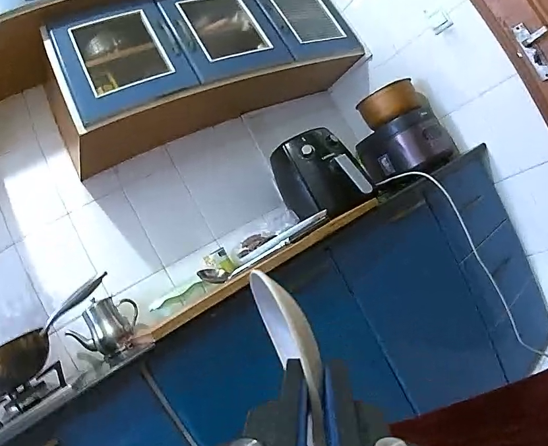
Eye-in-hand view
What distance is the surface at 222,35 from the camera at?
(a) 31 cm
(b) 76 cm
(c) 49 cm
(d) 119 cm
d

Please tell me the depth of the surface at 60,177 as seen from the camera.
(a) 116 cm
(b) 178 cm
a

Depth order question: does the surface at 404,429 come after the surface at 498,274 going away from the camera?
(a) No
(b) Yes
a

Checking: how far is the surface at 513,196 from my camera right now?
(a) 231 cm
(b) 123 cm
b

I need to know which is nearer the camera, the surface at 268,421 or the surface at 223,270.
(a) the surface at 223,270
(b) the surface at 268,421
b

